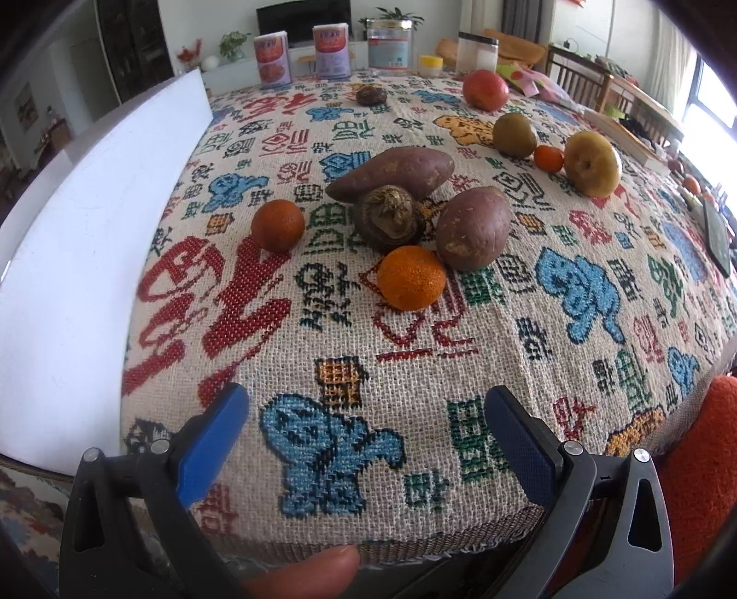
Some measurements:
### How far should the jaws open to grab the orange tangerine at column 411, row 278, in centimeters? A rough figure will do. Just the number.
3

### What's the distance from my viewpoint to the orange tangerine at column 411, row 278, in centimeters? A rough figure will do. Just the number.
13

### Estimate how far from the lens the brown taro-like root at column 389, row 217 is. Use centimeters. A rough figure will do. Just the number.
14

